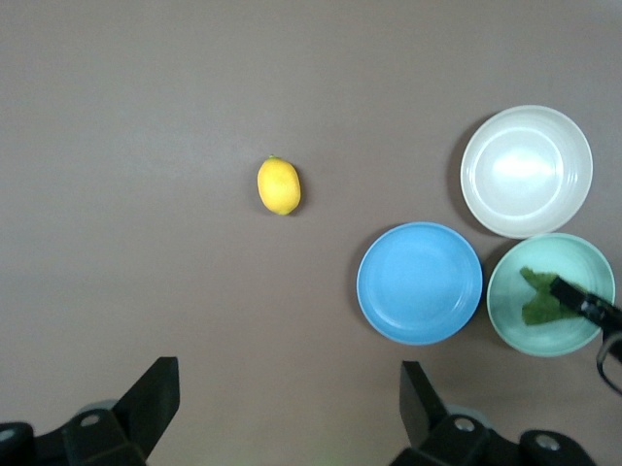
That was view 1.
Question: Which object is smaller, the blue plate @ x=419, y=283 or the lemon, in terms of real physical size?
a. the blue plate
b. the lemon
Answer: b. the lemon

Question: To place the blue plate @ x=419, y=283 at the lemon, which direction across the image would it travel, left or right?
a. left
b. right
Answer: a. left

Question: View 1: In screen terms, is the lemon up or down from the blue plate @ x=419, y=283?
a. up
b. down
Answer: a. up

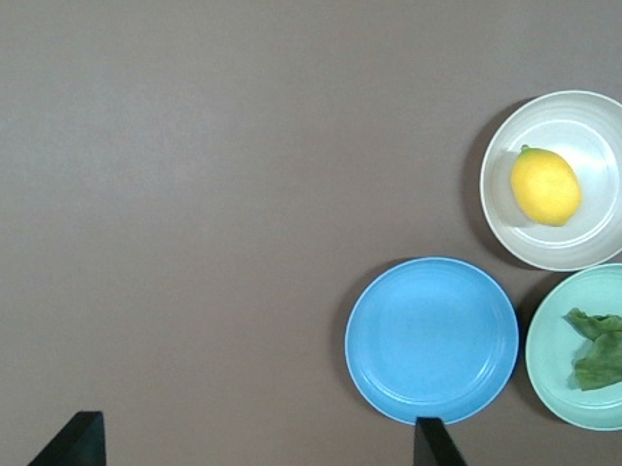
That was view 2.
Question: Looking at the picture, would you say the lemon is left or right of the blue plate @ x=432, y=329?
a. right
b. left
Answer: a. right

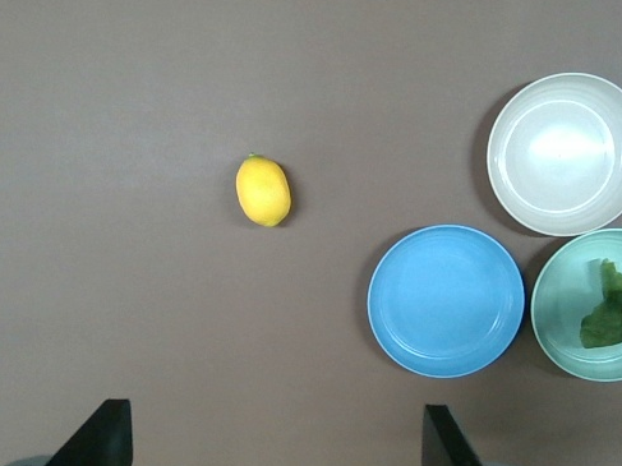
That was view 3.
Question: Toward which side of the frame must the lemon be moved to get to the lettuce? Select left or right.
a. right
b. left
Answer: a. right

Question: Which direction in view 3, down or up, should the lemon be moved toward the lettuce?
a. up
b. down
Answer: b. down

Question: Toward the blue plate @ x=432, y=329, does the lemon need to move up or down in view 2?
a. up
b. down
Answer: b. down

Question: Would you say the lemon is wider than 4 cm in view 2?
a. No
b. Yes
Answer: b. Yes

